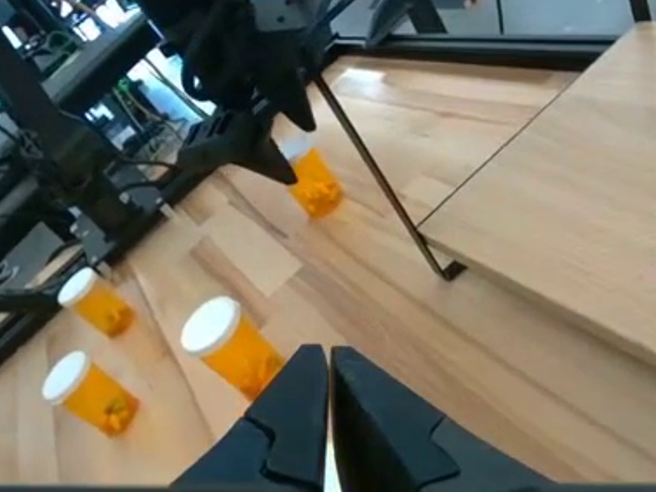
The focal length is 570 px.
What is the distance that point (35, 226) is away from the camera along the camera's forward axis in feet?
3.47

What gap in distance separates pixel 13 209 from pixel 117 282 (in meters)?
0.49

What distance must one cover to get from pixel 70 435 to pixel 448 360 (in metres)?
0.35

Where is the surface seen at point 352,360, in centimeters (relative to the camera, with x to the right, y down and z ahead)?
(0.4, 2.0, 9.6)

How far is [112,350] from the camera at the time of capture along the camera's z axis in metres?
0.55

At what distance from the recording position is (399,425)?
7.1cm

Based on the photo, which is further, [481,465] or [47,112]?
[47,112]

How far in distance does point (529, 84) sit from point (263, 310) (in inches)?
11.33

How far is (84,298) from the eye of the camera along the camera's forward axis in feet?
1.76

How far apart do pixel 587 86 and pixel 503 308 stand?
0.15 m

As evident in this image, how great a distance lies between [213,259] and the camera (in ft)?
1.86

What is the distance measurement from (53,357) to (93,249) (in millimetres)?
153

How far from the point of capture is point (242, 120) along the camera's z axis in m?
0.39

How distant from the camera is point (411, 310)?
372mm

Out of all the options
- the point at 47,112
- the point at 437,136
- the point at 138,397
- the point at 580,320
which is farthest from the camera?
the point at 47,112

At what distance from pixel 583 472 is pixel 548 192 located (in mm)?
144

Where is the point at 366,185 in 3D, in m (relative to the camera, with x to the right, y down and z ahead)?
(0.033, -0.054, 0.509)

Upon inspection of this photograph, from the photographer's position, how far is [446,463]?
0.06 m

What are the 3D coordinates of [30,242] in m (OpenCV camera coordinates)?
(-0.588, -0.007, 1.059)

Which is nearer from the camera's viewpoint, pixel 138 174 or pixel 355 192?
pixel 355 192

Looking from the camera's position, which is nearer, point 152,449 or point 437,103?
point 152,449

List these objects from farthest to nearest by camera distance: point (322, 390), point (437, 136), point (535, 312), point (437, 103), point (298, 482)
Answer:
1. point (437, 103)
2. point (437, 136)
3. point (535, 312)
4. point (322, 390)
5. point (298, 482)

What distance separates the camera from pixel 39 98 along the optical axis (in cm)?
58.7
